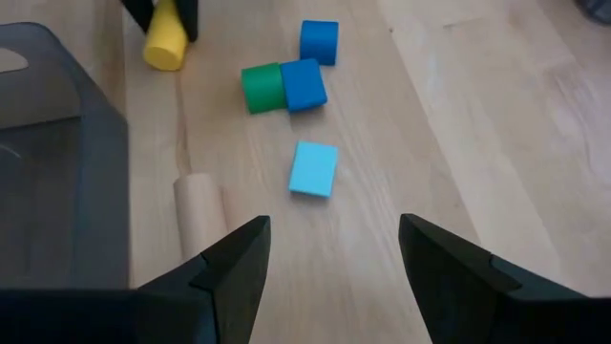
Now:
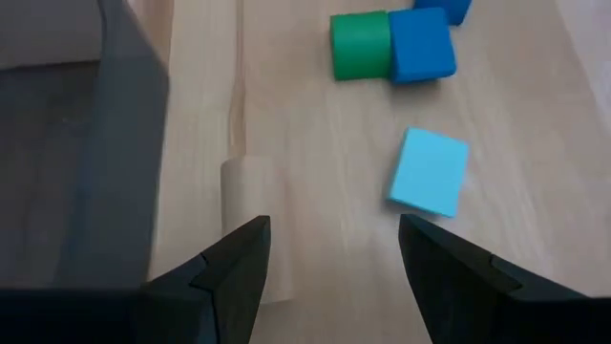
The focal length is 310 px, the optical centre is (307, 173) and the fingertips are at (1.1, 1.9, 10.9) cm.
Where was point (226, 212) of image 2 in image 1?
[180, 219]
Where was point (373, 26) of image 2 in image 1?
[270, 74]
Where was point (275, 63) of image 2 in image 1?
[206, 106]
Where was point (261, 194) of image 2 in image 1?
[203, 201]
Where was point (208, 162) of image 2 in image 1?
[165, 185]
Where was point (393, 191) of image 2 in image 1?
[290, 184]
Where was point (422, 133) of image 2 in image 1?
[307, 144]
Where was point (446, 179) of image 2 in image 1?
[324, 172]
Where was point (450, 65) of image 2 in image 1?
[322, 96]
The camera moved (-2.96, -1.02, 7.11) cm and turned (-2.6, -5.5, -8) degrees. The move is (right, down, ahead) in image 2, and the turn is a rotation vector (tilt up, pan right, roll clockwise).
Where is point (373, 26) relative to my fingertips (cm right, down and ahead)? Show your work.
In image 1: (270, 74)
Lens distortion: small
Without the rotation = (270, 74) rotated by (2.6, 5.5, 8) degrees = (315, 57)
Shift in x = 315 - 373 = -58 px
Pixels from centre = 315 - 307 = 8 px
Depth = (focal length * move right - pixels from centre * move ahead) / shift = (310 * (-2.96) - 8 * 7.11) / (-58) = (-917.6 - 56.88) / (-58) = -974.48 / (-58) = 16.8 cm
Right of the camera = (x - centre x) * depth / focal length = (373 - 307) * 16.8 / 310 = 3.6 cm
Down from the camera = (y - centre y) * depth / focal length = (26 - 173) * 16.8 / 310 = -8.0 cm
From the fingertips = (right, down, depth) - fingertips = (3.6, -8.0, 16.8) - (1.1, 1.9, 10.9) = (2.5, -9.9, 5.9) cm
If I closed now, would that point be between the fingertips? no
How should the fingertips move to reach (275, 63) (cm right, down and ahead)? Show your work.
In image 1: (206, 106)
Lens distortion: small
Without the rotation = (206, 106) rotated by (2.6, 5.5, 8) degrees = (248, 82)
Shift in x = 248 - 275 = -27 px
Pixels from centre = 248 - 307 = -59 px
Depth = (focal length * move right - pixels from centre * move ahead) / shift = (310 * (-2.96) - (-59) * 7.11) / (-27) = (-917.6 - (-419.49)) / (-27) = -498.11 / (-27) = 18.4 cm
Right of the camera = (x - centre x) * depth / focal length = (275 - 307) * 18.4 / 310 = -1.9 cm
Down from the camera = (y - centre y) * depth / focal length = (63 - 173) * 18.4 / 310 = -6.5 cm
From the fingertips = (right, down, depth) - fingertips = (-1.9, -6.5, 18.4) - (1.1, 1.9, 10.9) = (-3.0, -8.4, 7.5) cm
If I closed now, would that point be between the fingertips? no
